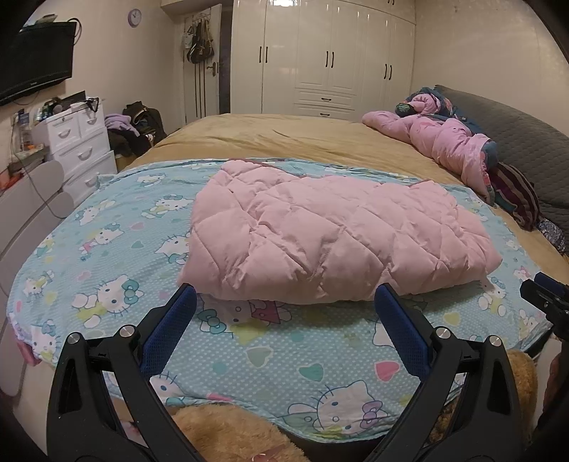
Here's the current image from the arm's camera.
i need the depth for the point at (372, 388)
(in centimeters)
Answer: 18.6 centimeters.
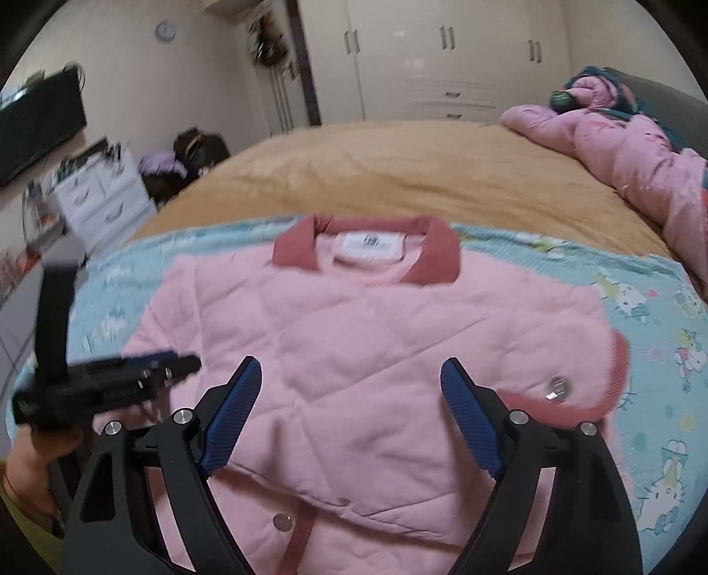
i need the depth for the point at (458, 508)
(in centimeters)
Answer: 9.6 centimeters.
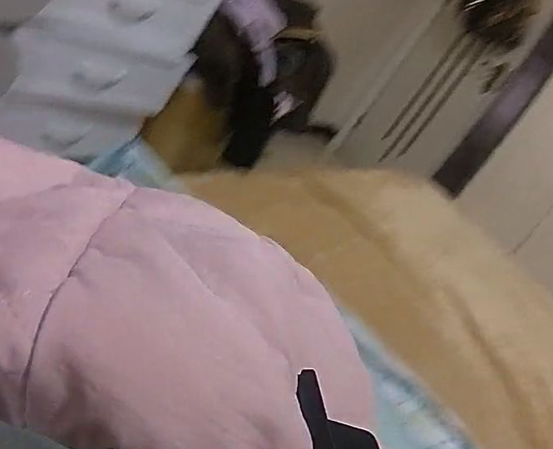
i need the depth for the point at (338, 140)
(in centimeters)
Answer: 335.0 centimeters.
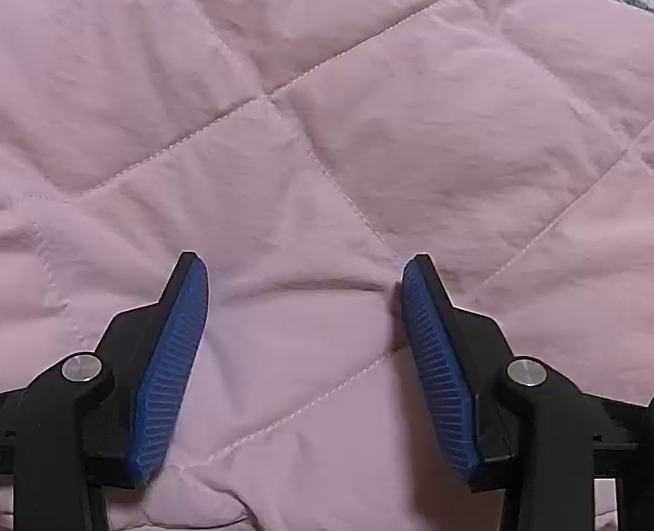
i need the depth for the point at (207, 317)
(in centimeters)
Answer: 9.8 centimeters.
